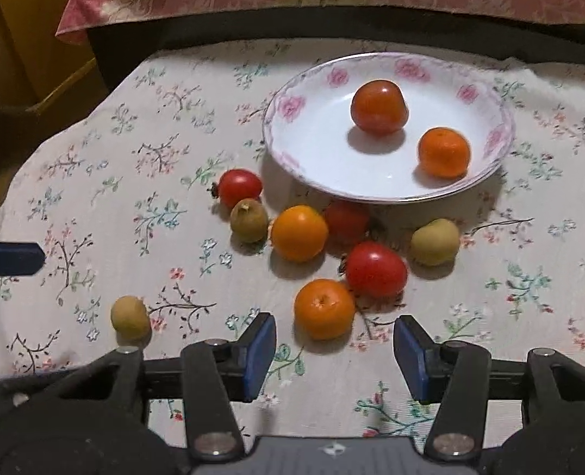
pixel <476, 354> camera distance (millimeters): 87
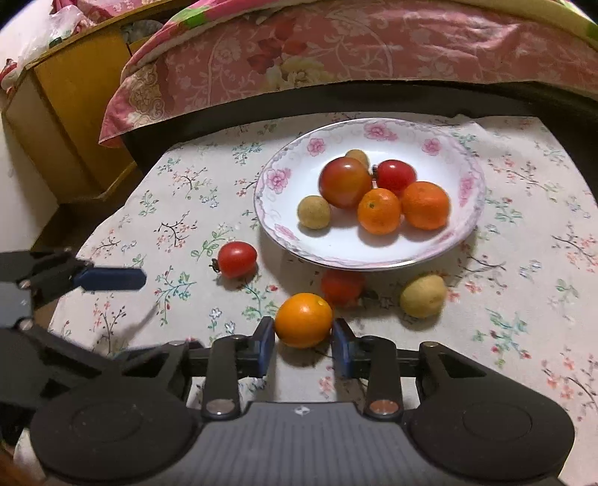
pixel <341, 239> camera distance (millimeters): 200
